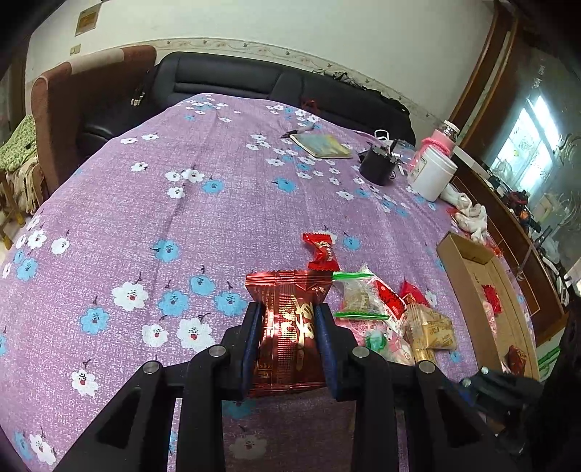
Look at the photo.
Question: Find the distance between the spot at [389, 324] and the camera. I need it in inches. Tell me briefly.
Answer: About 6.4 inches.

Question: In this picture, how far from the camera is the spot at [265, 296]? I need it in inches. Tell me briefly.
Answer: Around 4.9 inches.

Question: Please report the distance between the lens and the spot at [149, 343]. I need it in inches. Tell me briefly.
Answer: Maybe 4.5 inches.

Question: Work out how far the spot at [277, 104] is from the camera's viewpoint. I need it in inches. Answer in a sentence.
Answer: It's roughly 19.8 inches from the lens.

Question: Need the closer of the spot at [406, 251] and the spot at [204, 253] to the camera. Answer in a sentence.
Answer: The nearer one is the spot at [204, 253].

Question: Report the depth value at the spot at [360, 103]. I need it in inches. Tell me briefly.
Answer: Approximately 45.9 inches.

Question: Find the real distance, not the image one, between the spot at [360, 103] and the spot at [389, 324]. I need it in inches. Answer in a sentence.
Answer: My estimate is 58.5 inches.

